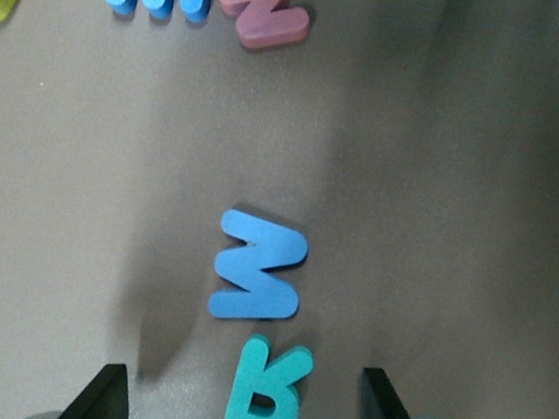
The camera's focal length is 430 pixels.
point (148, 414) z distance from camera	0.157 meters
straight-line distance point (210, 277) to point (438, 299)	0.083 meters
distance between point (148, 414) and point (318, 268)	0.086 meters
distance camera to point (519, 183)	0.151 meters
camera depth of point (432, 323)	0.152 meters
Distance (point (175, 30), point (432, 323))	0.142 meters
